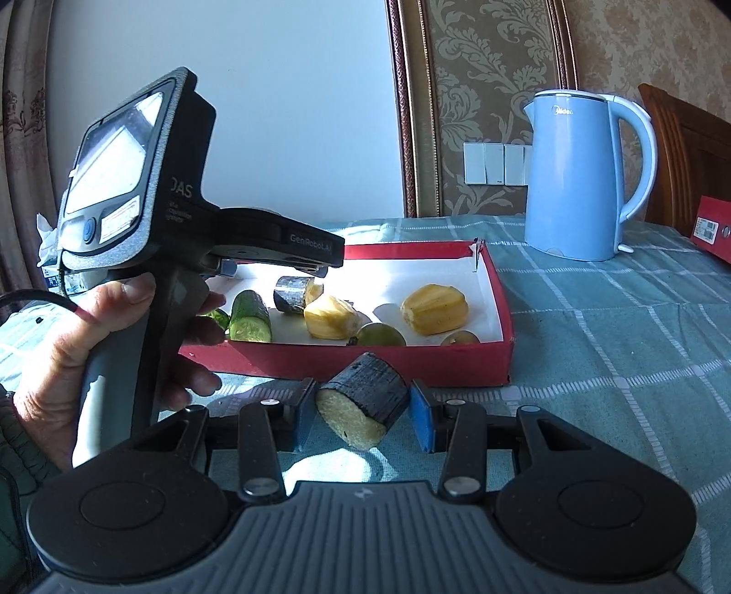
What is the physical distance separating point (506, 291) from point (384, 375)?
0.796 feet

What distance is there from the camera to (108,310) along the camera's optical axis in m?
0.113

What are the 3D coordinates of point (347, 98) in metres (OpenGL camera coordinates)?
(-0.033, 0.453, -0.656)

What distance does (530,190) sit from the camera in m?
0.439

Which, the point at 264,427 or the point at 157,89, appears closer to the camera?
the point at 264,427

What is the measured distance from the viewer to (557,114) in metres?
0.346

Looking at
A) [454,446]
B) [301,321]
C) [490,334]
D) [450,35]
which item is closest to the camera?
[454,446]

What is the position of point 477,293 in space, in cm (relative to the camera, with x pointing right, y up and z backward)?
(11.0, 1.1, -31.7)

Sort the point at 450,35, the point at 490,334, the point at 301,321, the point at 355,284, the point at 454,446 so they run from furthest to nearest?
the point at 450,35 > the point at 355,284 > the point at 301,321 > the point at 490,334 > the point at 454,446

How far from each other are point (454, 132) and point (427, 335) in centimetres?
53.9

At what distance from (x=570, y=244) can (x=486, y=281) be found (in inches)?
7.76

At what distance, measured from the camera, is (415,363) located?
0.665 feet

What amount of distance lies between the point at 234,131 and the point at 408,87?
0.435 m

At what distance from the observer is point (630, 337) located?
0.227m

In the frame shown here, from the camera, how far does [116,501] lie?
4.2cm

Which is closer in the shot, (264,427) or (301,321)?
(264,427)

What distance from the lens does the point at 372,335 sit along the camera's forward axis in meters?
0.218

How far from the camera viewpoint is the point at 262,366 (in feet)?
0.747

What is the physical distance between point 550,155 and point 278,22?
68.6 cm

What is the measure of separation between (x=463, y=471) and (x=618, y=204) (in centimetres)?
47.2

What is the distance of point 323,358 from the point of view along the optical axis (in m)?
0.213

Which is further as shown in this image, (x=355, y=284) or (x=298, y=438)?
(x=355, y=284)

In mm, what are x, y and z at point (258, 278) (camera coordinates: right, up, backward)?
(-126, 31, -401)
